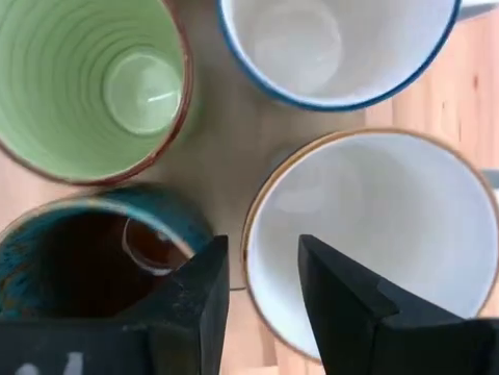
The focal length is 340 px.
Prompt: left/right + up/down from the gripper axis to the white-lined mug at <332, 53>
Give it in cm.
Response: The gripper should go 5.7 cm to the right and 6.2 cm up.

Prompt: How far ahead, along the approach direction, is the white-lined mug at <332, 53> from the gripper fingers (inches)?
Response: The white-lined mug at <332, 53> is 6.2 in ahead.

